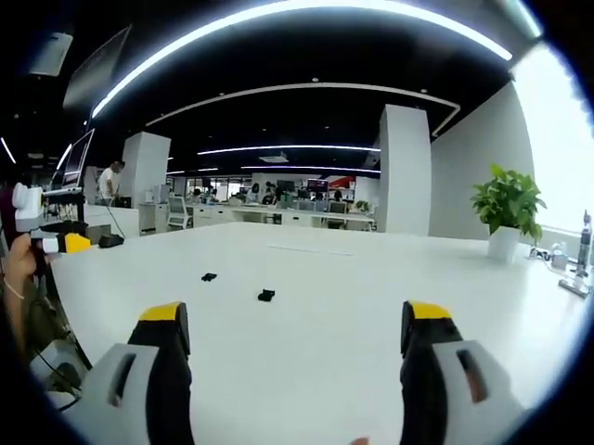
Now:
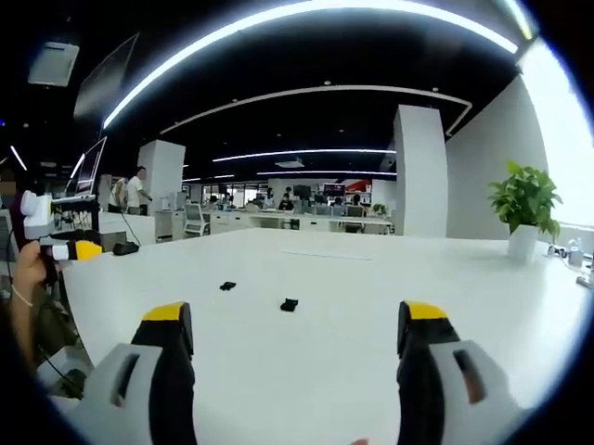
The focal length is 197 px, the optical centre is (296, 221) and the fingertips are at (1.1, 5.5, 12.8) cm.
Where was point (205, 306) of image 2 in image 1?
[190, 298]
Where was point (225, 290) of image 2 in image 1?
[206, 281]
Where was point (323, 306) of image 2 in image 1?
[304, 300]
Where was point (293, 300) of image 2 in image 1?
[270, 291]
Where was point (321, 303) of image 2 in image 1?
[302, 297]
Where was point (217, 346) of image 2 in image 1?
[200, 334]
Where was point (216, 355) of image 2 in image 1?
[199, 342]
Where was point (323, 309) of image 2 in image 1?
[304, 302]
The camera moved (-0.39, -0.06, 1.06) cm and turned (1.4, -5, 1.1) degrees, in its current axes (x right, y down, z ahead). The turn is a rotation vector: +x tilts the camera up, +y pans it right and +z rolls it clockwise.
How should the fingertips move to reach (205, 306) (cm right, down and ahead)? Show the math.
Same point in image 1: (190, 298)
Lens distortion: too large to triangulate
Estimated depth ≈ 24.8 cm
Right of the camera ≈ -13.4 cm
Down from the camera ≈ 12.6 cm
From the fingertips = (right, down, depth) - fingertips = (-13.4, 12.6, 24.8) - (1.1, 5.5, 12.8) = (-14.5, 7.1, 12.0) cm
Between the fingers? no
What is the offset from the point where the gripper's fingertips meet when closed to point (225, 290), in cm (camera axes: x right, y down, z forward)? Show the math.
Same point in image 1: (206, 281)
Lens distortion: too large to triangulate
Estimated depth ≈ 31.5 cm
Right of the camera ≈ -12.5 cm
Down from the camera ≈ 12.3 cm
From the fingertips = (right, down, depth) - fingertips = (-12.5, 12.3, 31.5) - (1.1, 5.5, 12.8) = (-13.6, 6.8, 18.7) cm
Between the fingers? no
